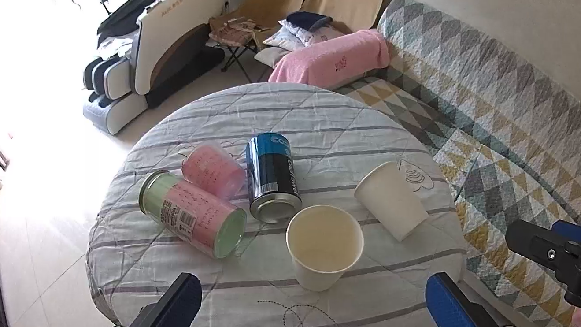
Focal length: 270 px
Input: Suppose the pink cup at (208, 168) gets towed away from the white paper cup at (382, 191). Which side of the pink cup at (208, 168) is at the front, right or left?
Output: left
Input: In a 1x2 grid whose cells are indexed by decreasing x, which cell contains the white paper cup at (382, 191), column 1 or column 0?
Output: column 0
